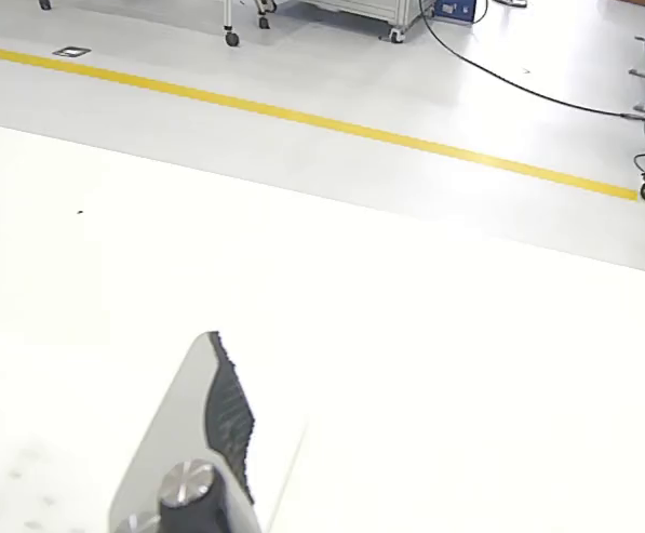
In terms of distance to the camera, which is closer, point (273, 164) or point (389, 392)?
point (389, 392)

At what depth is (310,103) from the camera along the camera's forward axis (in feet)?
7.640

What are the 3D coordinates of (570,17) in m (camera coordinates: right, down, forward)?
(2.006, -2.062, 3.940)

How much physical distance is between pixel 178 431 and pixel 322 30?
3.270m

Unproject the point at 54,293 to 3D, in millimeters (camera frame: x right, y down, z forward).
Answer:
(-191, 19, 426)

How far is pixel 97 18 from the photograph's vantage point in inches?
115.85

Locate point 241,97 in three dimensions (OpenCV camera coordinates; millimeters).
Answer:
(-312, -709, 2320)

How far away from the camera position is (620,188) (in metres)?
1.915

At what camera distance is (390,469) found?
0.308 meters

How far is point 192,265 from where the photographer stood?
0.451 meters

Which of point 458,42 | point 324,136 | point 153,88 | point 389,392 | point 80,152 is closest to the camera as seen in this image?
point 389,392

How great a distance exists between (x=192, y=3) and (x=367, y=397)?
337.1 centimetres

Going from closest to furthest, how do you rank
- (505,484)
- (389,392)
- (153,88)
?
(505,484), (389,392), (153,88)

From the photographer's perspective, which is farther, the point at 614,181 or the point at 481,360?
the point at 614,181

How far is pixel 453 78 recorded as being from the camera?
2.669 m

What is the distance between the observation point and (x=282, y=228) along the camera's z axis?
49.0cm

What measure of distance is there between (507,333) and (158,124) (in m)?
1.966

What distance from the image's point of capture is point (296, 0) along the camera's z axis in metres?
3.442

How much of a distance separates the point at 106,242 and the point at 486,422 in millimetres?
339

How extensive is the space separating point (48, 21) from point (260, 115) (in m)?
1.396

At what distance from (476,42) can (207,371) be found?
3527 millimetres

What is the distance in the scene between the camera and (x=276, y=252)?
46.4 centimetres

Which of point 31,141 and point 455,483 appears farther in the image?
point 31,141
